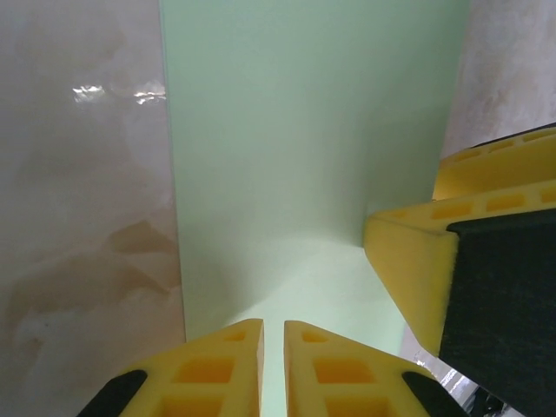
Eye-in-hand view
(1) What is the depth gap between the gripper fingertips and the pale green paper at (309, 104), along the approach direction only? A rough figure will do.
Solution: Around 3 centimetres.
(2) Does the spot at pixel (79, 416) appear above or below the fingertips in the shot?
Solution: The spot at pixel (79, 416) appears below the fingertips in the shot.
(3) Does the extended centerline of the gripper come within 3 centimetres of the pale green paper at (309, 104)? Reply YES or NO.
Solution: NO.
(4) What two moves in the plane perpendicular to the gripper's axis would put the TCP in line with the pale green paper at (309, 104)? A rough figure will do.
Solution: 1 centimetre right; 6 centimetres up.
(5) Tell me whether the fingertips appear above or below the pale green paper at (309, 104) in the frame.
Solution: The fingertips appear below the pale green paper at (309, 104) in the frame.
